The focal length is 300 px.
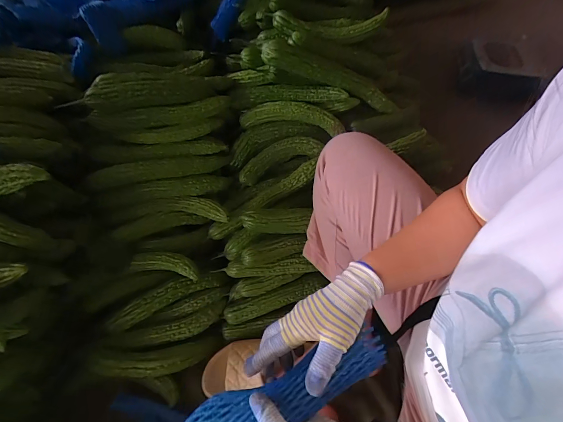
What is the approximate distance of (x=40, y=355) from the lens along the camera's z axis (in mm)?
539

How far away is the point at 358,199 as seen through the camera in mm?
478

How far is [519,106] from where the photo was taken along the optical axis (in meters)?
1.036

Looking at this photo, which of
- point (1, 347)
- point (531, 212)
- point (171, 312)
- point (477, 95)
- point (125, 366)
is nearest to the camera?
point (531, 212)

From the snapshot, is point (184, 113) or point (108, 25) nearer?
point (184, 113)

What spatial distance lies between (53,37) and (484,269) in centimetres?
89.4

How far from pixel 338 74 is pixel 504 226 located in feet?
1.612

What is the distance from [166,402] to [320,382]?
41.5cm

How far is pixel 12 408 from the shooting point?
1.608ft

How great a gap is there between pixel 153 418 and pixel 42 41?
0.815 metres

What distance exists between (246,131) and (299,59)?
19.0 cm

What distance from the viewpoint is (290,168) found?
2.315ft

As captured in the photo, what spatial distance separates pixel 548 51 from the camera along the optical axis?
1.094m

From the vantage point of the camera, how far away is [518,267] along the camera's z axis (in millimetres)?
228

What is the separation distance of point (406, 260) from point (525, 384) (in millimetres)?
166

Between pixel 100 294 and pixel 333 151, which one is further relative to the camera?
pixel 100 294

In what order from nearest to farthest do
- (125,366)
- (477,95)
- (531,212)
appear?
(531,212)
(125,366)
(477,95)

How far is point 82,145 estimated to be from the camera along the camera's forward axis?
61.2cm

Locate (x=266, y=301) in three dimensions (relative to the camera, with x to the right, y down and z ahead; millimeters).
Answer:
(-31, 191, 640)

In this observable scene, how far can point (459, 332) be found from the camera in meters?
0.275

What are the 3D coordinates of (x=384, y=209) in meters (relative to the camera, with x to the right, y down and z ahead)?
(0.162, -0.002, 0.475)

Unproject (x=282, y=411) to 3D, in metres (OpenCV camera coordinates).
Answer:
(0.001, 0.217, 0.328)
